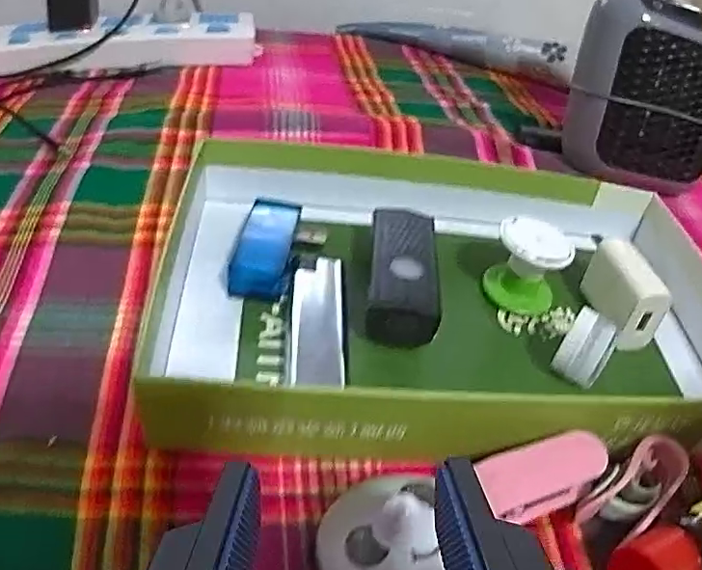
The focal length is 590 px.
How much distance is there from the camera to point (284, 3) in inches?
24.63

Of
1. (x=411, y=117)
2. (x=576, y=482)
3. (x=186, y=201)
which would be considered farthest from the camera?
(x=411, y=117)

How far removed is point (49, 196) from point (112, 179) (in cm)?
3.5

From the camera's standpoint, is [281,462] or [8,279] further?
[8,279]

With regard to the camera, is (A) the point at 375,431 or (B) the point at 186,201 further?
(B) the point at 186,201

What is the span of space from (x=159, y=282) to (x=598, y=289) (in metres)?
0.187

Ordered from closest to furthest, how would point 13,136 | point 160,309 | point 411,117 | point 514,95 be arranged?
1. point 160,309
2. point 13,136
3. point 411,117
4. point 514,95

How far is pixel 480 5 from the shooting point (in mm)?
669

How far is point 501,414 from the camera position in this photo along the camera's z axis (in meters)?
0.173

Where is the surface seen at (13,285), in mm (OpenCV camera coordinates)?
(-144, -2, 225)

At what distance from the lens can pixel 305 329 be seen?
0.700ft

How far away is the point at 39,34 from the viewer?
413 mm

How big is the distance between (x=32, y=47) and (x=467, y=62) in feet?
1.259

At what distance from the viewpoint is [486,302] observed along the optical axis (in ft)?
0.839

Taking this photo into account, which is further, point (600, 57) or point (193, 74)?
point (193, 74)

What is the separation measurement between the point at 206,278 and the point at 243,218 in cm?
4.7

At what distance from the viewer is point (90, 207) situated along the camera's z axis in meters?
0.270

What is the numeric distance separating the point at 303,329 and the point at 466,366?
0.064m

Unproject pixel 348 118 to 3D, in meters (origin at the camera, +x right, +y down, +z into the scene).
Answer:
(-0.001, -0.108, 0.376)

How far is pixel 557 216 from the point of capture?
0.994 ft

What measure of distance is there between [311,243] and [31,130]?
0.213 m

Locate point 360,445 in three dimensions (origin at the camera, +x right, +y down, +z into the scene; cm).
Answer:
(0.3, 4.9, 17.9)

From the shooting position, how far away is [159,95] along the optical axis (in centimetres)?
38.5
